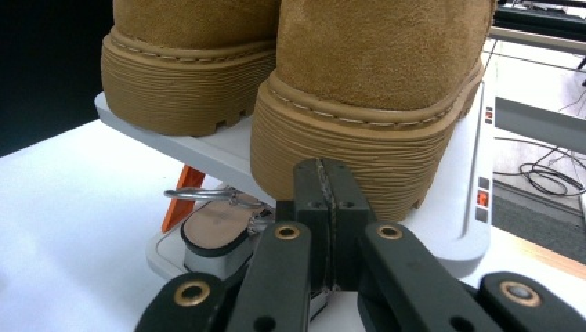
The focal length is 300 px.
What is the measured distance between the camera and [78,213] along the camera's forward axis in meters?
0.34

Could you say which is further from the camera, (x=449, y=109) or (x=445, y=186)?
(x=445, y=186)

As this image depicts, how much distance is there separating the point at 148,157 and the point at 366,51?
39.8 centimetres

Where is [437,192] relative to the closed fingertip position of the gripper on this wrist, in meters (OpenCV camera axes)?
(0.061, 0.007, 0.031)

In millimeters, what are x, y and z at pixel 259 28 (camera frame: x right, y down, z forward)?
(-19, -79, 173)

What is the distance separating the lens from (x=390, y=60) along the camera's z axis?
10.6 cm

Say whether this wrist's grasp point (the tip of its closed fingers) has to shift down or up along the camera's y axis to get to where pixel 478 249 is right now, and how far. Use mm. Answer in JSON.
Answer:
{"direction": "down", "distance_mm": 26}

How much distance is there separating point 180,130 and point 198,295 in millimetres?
125

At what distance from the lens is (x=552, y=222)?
1.31m

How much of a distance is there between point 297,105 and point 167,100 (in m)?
0.08

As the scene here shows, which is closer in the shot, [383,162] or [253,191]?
[383,162]

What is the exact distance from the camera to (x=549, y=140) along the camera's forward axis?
1337mm

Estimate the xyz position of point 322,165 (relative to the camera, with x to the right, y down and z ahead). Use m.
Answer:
(0.010, 0.000, 0.098)

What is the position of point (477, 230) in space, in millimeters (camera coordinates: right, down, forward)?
(77, 27, 124)

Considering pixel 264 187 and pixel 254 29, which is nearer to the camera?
pixel 264 187

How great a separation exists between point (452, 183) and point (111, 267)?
0.995 ft

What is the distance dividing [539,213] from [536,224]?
0.09m

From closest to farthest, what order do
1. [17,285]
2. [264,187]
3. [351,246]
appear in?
[351,246]
[264,187]
[17,285]

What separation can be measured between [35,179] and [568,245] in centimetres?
170.5

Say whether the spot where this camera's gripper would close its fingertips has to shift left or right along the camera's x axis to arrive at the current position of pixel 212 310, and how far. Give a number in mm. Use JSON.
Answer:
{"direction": "left", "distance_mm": 22}

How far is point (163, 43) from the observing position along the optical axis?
147 millimetres

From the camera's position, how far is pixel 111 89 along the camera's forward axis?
0.531 feet

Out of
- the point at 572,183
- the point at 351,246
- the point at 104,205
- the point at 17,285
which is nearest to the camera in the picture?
the point at 351,246

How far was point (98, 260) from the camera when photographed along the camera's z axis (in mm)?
292

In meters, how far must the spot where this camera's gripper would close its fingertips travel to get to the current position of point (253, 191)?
0.04

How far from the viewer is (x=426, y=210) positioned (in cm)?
13.3

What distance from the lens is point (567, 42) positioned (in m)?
0.71
